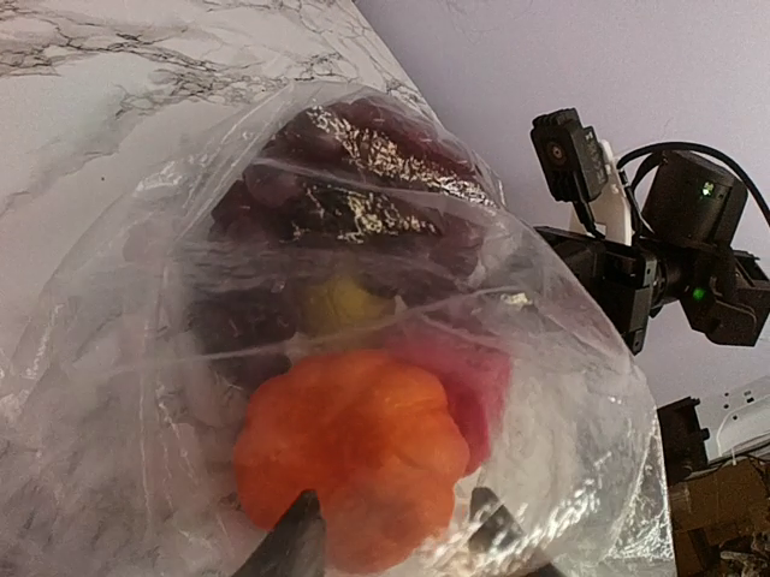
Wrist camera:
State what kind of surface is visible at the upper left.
A white marble-patterned surface with grey veins
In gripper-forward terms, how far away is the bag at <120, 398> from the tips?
about 2.9 centimeters
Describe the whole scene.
A clear plastic bag lies on a white marble-patterned surface, holding a bunch of dark purple grapes, an orange pumpkin-shaped item, and something pink and something yellow-green. The dark tips of a gripper reach in at the bottom edge. On the right, black robotic equipment with a small camera and a cable stands in front of a pale wall.
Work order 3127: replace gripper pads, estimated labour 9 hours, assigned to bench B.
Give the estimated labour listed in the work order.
The estimated labour is 9 hours.
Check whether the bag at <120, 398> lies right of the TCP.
no
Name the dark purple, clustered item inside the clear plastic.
A bunch of grapes
